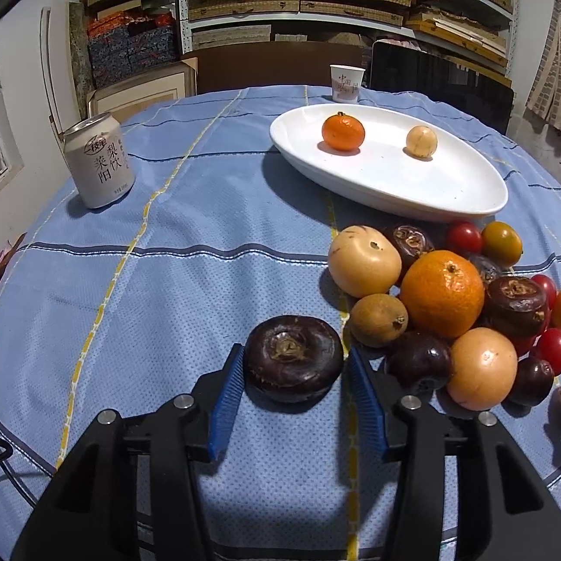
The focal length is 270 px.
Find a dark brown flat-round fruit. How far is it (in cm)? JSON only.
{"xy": [294, 365], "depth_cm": 10.4}
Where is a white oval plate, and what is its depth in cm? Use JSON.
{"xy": [387, 199], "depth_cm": 16.2}
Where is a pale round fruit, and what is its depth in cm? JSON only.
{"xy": [421, 140], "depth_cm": 24.8}
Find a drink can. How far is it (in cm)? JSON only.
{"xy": [99, 166], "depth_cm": 17.9}
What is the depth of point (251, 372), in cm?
10.6
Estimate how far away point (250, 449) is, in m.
0.098
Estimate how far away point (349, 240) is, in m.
0.137
